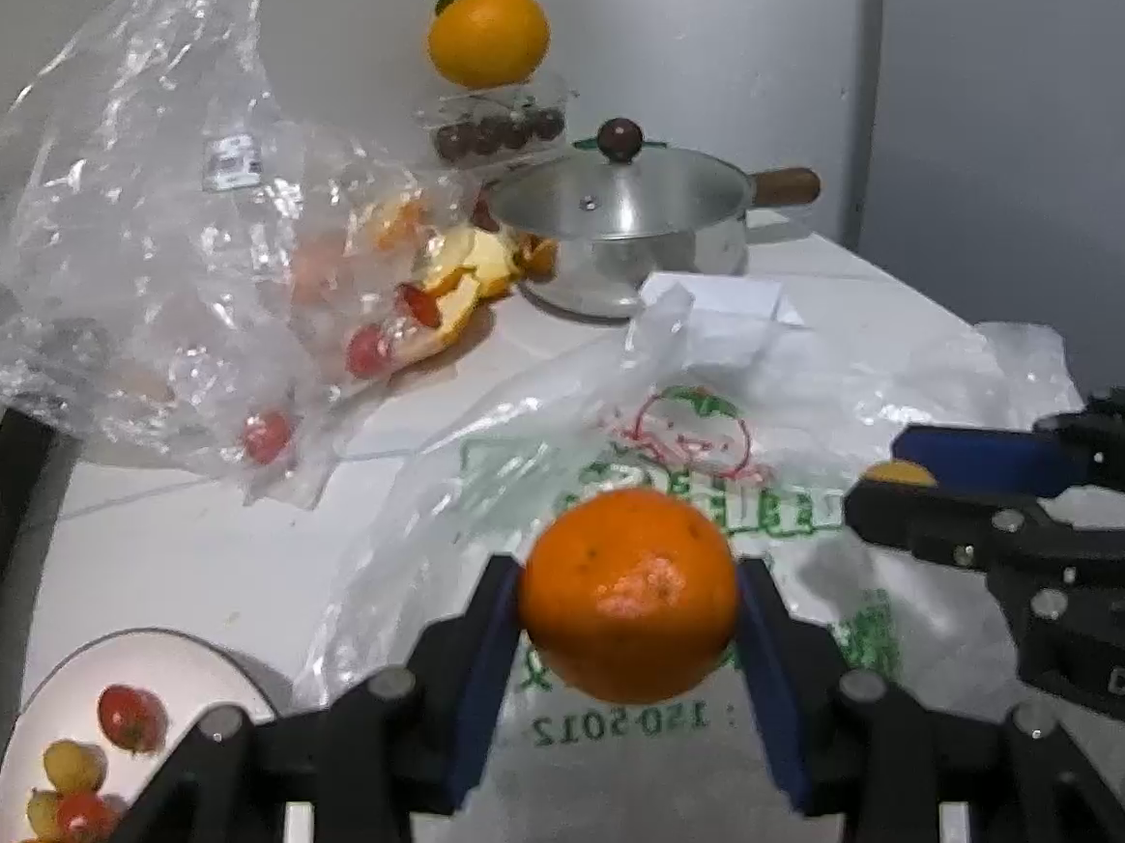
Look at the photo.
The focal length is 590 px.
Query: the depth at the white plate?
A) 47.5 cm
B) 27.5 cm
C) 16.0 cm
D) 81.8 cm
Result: C
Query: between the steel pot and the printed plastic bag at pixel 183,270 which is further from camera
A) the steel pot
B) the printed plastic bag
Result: A
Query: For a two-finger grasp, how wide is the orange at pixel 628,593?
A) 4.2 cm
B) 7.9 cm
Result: A
